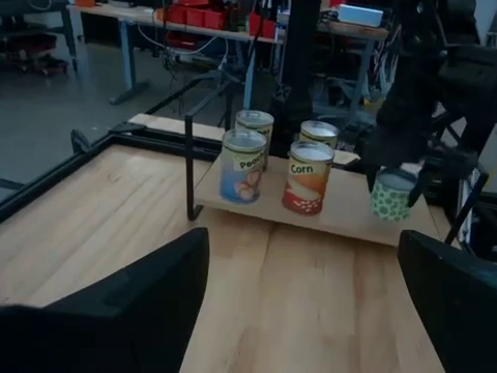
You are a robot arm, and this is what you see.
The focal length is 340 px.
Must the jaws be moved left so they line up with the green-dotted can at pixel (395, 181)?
no

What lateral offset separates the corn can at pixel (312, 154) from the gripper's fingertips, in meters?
Roughly 0.035m right.

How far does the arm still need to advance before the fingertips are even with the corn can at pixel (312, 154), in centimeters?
39.0cm forward.

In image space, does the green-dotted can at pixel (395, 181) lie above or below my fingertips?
In the camera image, the green-dotted can at pixel (395, 181) is above the fingertips.

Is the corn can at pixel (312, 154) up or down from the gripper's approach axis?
It's down.

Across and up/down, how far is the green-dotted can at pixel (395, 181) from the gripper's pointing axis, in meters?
The gripper should go 0.154m right and 0.099m down.

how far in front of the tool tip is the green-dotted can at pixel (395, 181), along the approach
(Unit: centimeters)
36.3cm or so.

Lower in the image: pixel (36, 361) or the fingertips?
In the image, pixel (36, 361) appears lower than the fingertips.

